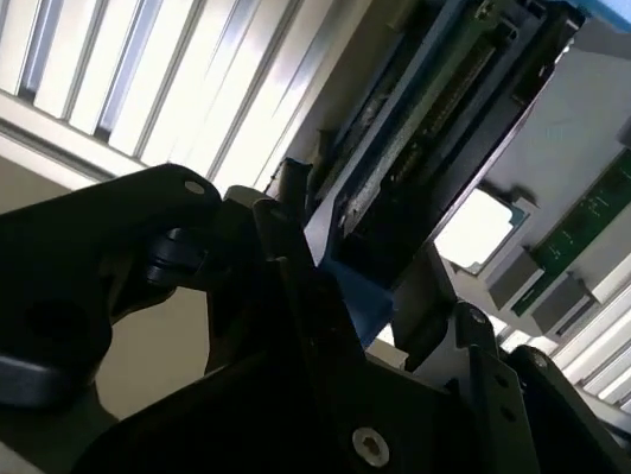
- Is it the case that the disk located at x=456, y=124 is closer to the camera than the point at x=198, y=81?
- yes
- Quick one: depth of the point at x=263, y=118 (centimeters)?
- around 25.4 centimeters
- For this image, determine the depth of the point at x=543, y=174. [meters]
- around 0.246 meters
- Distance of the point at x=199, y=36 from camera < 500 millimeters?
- yes
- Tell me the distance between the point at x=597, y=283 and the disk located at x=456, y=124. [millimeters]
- around 239 millimeters
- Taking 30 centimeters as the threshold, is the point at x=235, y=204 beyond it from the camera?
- no
